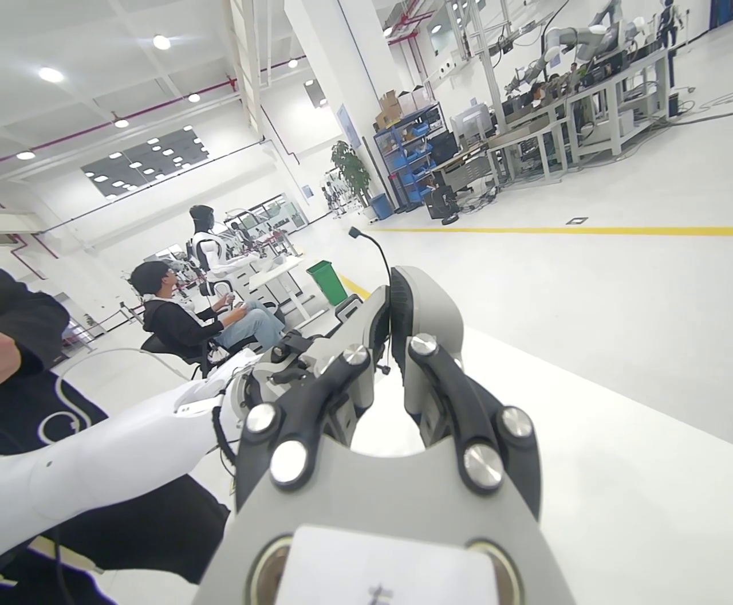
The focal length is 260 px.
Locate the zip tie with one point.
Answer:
(356, 232)

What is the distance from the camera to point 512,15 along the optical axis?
3.471 meters

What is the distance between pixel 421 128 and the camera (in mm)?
4347

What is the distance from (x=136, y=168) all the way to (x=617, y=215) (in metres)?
7.589

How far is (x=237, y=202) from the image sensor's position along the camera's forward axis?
569.4 centimetres

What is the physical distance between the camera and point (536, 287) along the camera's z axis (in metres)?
1.695

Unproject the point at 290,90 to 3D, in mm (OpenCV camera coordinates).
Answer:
(-2180, -4291, 5676)

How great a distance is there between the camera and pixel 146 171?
5.093m

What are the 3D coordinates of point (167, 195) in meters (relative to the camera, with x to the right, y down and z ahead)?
(-4.488, -1.774, 5.184)

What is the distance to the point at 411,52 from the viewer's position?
5.958m

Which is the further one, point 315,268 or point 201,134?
point 201,134

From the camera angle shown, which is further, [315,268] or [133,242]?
[133,242]

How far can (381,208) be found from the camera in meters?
5.443

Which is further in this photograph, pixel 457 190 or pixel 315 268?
pixel 457 190

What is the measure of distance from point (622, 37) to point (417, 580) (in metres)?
4.431

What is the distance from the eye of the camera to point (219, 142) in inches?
214.09

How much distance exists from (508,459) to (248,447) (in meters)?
0.066

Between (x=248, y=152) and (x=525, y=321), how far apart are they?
6.491m
